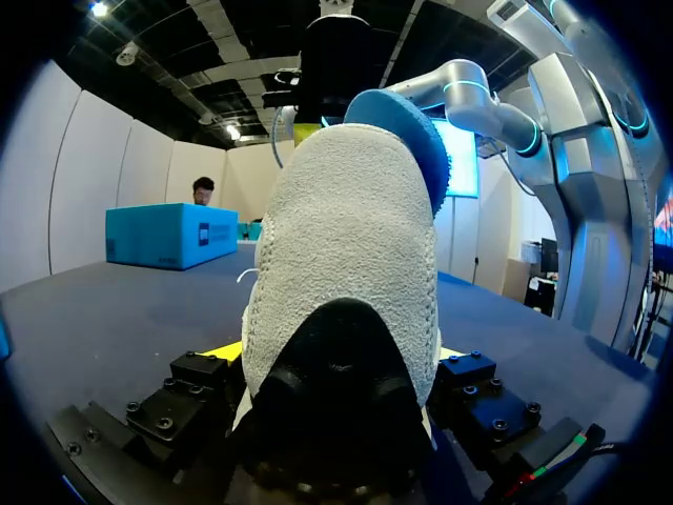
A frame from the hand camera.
Say which is more distant from the camera: the spot at pixel (x=201, y=314) or the spot at pixel (x=491, y=230). The spot at pixel (x=491, y=230).
From the camera, how far is the spot at pixel (x=498, y=162)? 7 feet.
I want to know how far the spot at pixel (x=448, y=87) is from the camera. 1 foot.
